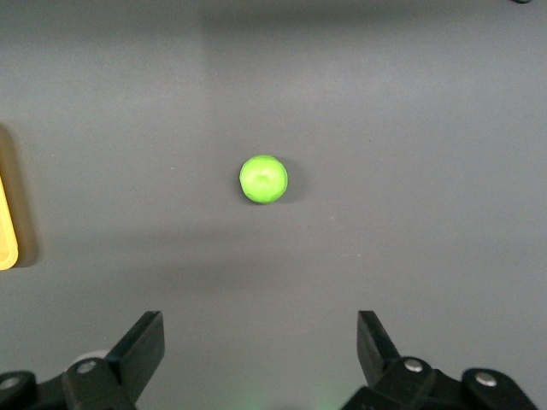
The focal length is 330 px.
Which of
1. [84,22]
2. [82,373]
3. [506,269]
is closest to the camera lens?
[82,373]

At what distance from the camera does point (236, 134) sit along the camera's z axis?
55.8 cm

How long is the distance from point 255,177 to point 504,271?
19.46 inches

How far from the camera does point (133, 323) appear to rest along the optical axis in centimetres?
64.1

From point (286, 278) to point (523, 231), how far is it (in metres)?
0.435

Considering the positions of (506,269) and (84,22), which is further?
(506,269)

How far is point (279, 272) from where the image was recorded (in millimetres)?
614

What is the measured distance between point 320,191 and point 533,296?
45.4 cm

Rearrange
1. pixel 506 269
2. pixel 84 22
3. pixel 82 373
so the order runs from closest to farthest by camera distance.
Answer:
pixel 82 373, pixel 84 22, pixel 506 269

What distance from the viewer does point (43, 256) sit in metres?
0.613

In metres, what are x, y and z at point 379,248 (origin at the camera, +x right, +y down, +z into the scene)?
(0.188, 0.076, 0.600)

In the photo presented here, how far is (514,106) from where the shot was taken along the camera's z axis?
1.777 feet

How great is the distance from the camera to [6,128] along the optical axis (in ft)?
1.842

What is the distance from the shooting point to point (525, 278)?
60.9 centimetres

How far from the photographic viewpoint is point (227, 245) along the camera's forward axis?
60.3 cm

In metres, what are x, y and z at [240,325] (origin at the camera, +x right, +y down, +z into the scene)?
(-0.068, 0.230, 0.639)

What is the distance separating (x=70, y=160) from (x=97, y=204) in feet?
0.290

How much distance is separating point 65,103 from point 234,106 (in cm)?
28.5

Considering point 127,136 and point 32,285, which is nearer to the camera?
point 127,136

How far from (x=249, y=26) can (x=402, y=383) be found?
0.547m

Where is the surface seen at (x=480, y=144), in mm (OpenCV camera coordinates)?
(348, -104, 556)

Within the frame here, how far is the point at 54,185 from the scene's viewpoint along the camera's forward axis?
0.583 m
